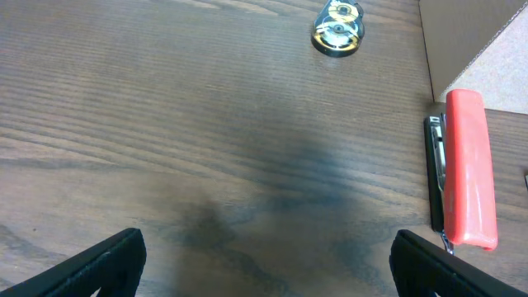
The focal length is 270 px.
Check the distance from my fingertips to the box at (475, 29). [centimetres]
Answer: About 20cm.
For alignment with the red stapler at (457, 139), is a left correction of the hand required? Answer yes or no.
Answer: no
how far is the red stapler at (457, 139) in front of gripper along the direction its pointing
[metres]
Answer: About 0.08m, forward only.
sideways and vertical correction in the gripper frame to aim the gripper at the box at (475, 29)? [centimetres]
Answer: You'd move 14cm right and 7cm up.
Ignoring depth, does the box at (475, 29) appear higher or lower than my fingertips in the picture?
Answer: In the picture, the box at (475, 29) appears higher than the fingertips.
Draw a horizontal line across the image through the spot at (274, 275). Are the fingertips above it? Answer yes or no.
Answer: Yes.
